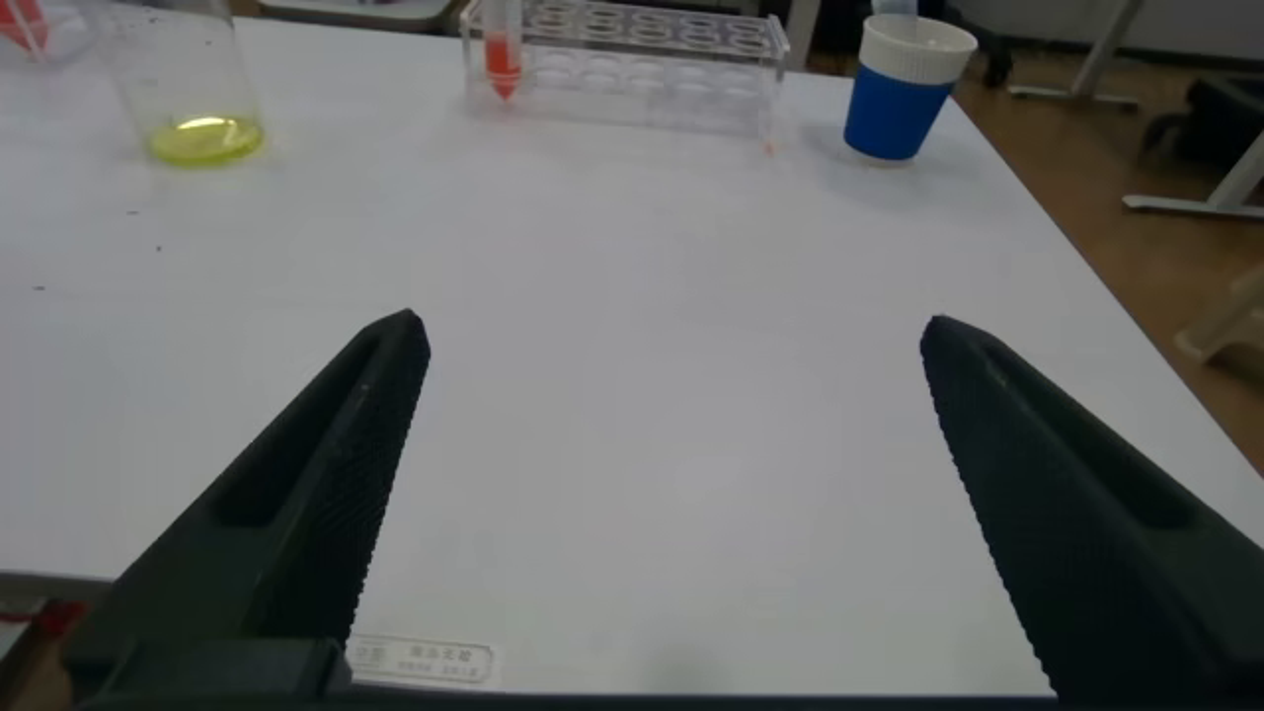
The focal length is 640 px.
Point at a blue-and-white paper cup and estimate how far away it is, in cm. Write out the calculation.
Pixel: (915, 50)
Endpoints: (856, 79), (945, 96)
Size in the image = sqrt((945 - 856)^2 + (96 - 79)^2) = 91 px
Physical size ≈ 6.3 cm
Depth = focal length * physical size / size in the image = 640 * 6.3 / 91 = 44.3 cm
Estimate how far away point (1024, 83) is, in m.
2.813
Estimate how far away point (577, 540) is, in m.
0.251
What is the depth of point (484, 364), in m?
0.315
